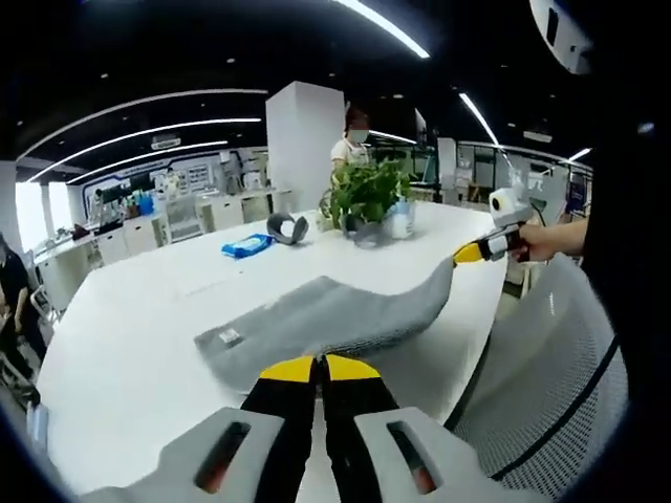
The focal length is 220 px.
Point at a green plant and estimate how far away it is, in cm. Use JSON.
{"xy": [364, 191], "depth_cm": 78.5}
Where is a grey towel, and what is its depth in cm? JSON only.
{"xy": [234, 353], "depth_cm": 29.9}
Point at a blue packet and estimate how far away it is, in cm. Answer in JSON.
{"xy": [253, 245], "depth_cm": 75.0}
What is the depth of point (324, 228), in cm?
94.4
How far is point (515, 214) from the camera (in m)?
0.26
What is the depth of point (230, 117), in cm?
416.9
